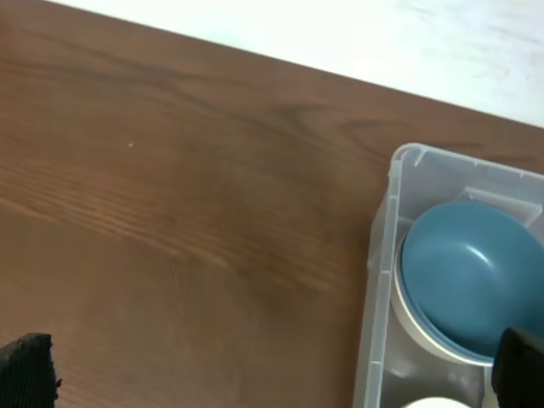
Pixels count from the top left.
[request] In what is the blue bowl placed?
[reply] In a translucent plastic bin
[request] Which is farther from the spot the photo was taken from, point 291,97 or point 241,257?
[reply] Point 291,97.
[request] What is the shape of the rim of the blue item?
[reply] Round
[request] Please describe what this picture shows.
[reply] The picture shows a brown wood-grain surface with a translucent plastic bin at the right holding a blue bowl and white dishware, while dark gripper tips appear at the lower edges.
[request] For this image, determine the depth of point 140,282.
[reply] 52.1 cm.
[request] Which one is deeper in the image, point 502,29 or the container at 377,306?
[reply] Point 502,29.
